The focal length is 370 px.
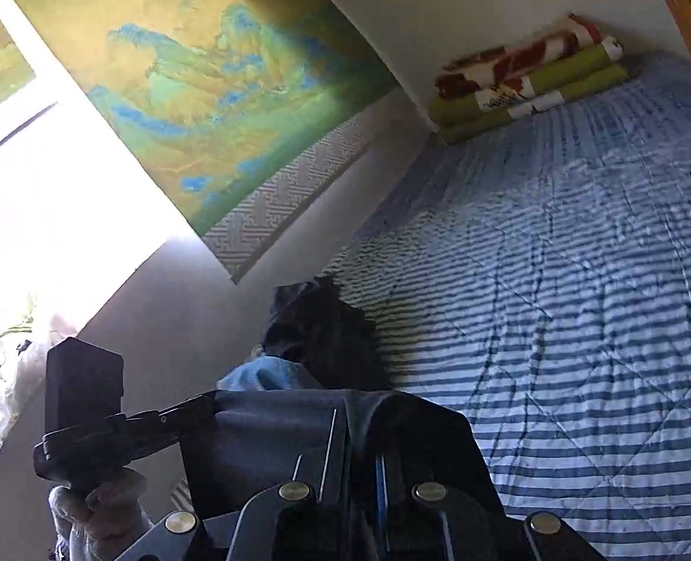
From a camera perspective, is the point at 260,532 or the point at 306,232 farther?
the point at 306,232

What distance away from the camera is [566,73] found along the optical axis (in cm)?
103.6

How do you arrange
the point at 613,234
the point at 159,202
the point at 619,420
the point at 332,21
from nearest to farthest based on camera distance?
the point at 619,420, the point at 613,234, the point at 159,202, the point at 332,21

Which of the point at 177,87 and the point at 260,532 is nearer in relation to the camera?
the point at 260,532

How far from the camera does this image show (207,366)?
88.4cm

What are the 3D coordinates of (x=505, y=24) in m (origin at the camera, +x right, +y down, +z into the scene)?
(0.754, -1.298, 1.367)

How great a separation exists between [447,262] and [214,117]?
2.718 ft

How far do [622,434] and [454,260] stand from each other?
0.511 metres

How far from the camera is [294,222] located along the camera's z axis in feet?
3.782

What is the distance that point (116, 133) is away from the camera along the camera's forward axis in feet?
2.626

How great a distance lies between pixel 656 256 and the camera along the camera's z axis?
1.197ft

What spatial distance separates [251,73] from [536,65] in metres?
1.054

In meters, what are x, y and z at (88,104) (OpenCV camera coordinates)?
(-0.731, -0.527, 0.770)

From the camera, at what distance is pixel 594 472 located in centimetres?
24.4

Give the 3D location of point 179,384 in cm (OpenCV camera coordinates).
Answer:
(-41.7, 24.8, 82.5)

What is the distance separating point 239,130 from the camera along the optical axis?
1072mm

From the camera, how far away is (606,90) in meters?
0.962

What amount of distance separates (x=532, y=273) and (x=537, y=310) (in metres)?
0.088

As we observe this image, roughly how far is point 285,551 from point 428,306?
62.1 cm

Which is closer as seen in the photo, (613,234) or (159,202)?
(613,234)

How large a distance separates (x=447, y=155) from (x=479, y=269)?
100.1cm

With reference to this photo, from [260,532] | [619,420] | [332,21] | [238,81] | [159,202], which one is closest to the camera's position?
[260,532]

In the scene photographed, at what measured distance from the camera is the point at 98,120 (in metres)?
0.791
